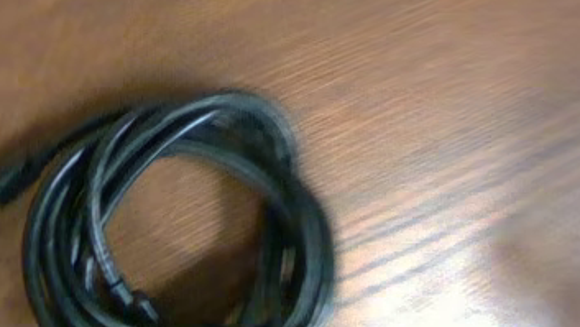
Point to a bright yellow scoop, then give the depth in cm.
There isn't a bright yellow scoop in this view.
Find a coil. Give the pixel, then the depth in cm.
(303, 255), 20.9 cm
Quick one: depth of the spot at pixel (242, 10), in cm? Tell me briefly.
Looking through the camera, the spot at pixel (242, 10) is about 23.3 cm away.
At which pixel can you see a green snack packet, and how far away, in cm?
The camera can't see the green snack packet from here.
